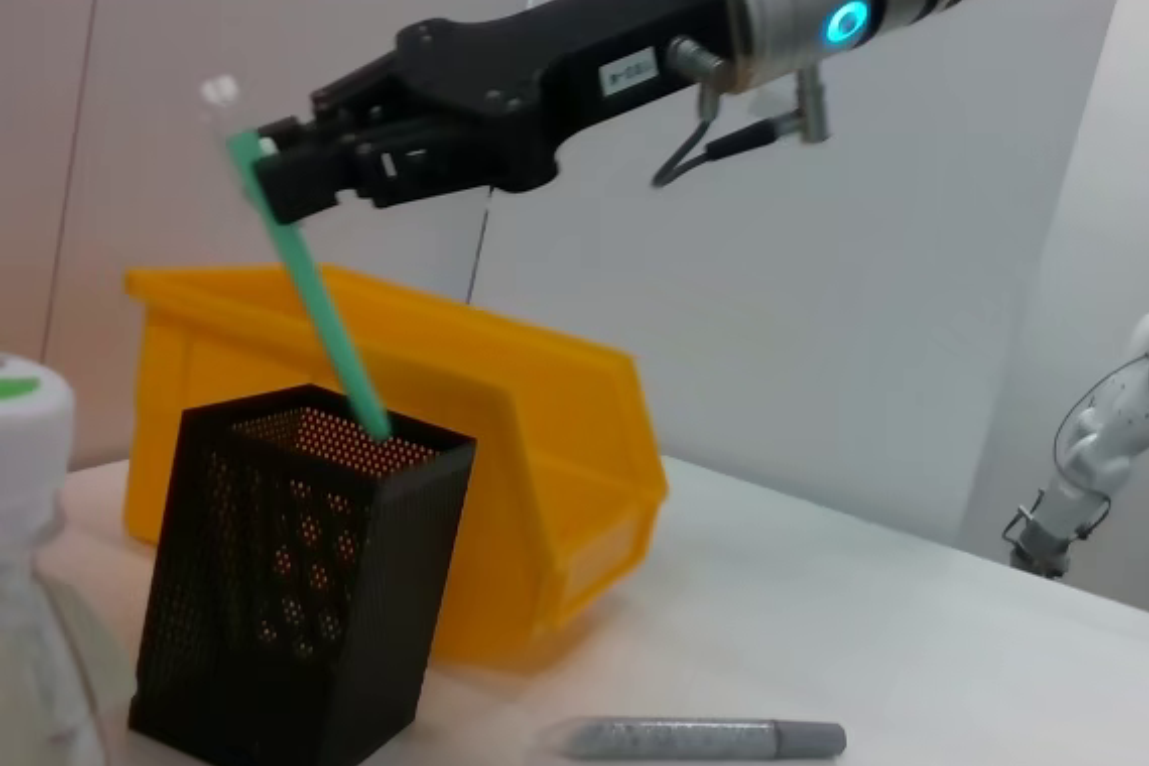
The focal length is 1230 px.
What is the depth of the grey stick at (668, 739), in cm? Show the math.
True size ≈ 12.1 cm
Edge pixels: (551, 739), (845, 739)
Size in pixels = 845 − 551 = 294 px
Depth = focal length × true size ÷ size in pixels = 1230 × 12.1 ÷ 294 = 50.6 cm
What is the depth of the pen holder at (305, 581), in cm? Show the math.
True size ≈ 9.7 cm
Edge pixels: (155, 560), (436, 623)
Size in pixels = √((436 − 155)² + (623 − 560)²) = 288 px
Depth = focal length × true size ÷ size in pixels = 1230 × 9.7 ÷ 288 = 41.4 cm
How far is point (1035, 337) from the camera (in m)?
2.452
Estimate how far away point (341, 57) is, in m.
0.723
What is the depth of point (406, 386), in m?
0.482
